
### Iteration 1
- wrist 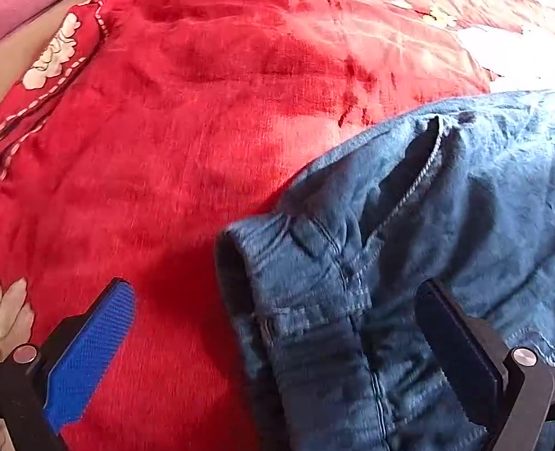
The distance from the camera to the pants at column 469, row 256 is 0.133 meters.
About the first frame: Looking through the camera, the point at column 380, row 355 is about 0.116 meters away.
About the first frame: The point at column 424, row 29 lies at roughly 0.231 meters from the camera.

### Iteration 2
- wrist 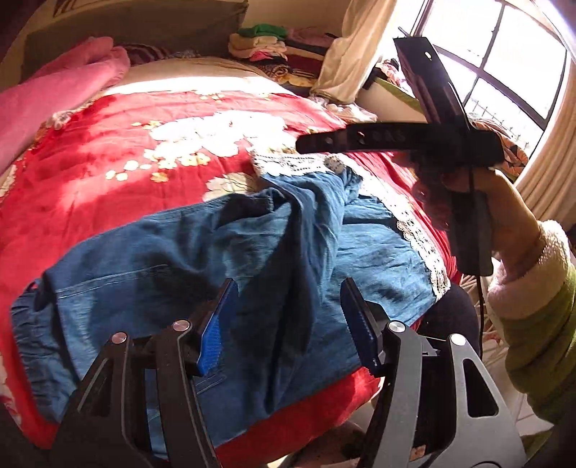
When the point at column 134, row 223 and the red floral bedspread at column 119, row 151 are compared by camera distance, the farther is the red floral bedspread at column 119, row 151.
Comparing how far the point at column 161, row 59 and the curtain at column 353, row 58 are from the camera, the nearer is the point at column 161, row 59.
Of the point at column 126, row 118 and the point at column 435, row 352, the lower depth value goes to the point at column 435, row 352.
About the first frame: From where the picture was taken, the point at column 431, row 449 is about 0.097 meters away.
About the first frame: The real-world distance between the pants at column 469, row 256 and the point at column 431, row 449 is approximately 0.081 meters.
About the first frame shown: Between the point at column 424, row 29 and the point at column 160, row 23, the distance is 0.208 meters.
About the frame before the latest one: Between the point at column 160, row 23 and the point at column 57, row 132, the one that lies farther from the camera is the point at column 160, row 23.
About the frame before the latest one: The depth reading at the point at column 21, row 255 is 0.142 meters.
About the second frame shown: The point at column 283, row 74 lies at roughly 1.400 meters from the camera.
